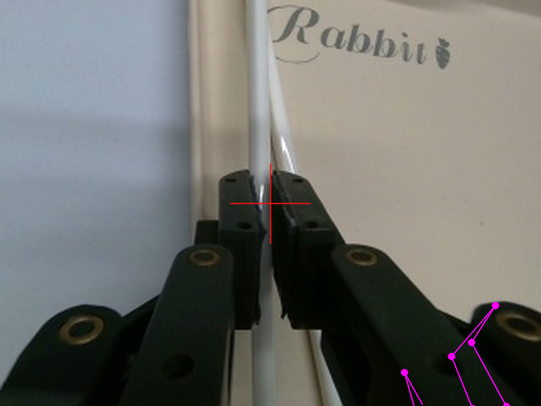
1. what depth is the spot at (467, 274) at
about 0.145 m
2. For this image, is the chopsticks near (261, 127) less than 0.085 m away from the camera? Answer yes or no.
no
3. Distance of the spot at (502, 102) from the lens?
about 0.190 m
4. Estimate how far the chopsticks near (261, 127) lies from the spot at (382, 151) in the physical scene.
about 0.059 m
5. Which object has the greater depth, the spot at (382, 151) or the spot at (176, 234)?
the spot at (382, 151)
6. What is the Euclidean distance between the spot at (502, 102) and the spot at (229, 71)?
about 0.140 m
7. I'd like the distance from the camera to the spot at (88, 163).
about 0.109 m
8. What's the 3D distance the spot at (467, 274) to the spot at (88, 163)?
about 0.141 m
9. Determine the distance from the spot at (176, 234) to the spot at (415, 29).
about 0.154 m
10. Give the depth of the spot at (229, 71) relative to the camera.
about 0.133 m
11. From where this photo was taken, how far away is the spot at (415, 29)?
about 0.184 m
